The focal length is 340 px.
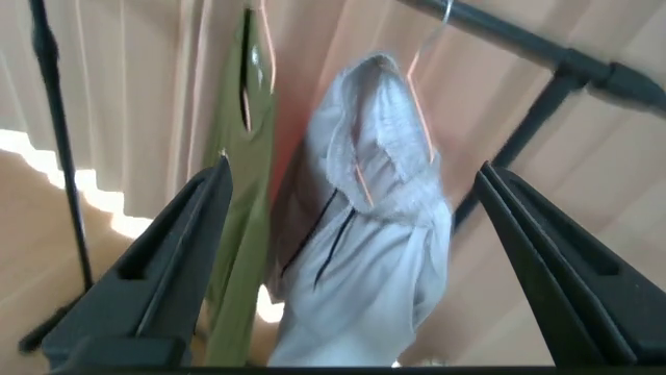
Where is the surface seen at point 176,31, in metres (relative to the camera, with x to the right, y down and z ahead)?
(-0.352, -0.356, 0.761)

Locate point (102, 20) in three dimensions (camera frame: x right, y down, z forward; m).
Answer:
(-0.557, -0.409, 0.811)

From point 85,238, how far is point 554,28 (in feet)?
4.50

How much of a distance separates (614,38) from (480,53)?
213mm

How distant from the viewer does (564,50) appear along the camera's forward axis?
0.57 meters

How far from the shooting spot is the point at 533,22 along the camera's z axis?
576 mm

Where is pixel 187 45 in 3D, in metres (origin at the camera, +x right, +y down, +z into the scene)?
(-0.335, -0.333, 0.781)

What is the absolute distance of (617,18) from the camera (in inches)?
21.80

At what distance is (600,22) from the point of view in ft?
1.83

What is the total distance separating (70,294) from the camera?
973mm

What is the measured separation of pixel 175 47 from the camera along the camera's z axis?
78.7 cm

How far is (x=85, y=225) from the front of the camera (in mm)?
1119

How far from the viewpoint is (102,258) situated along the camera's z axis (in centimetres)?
107.4

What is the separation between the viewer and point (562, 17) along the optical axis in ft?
1.84
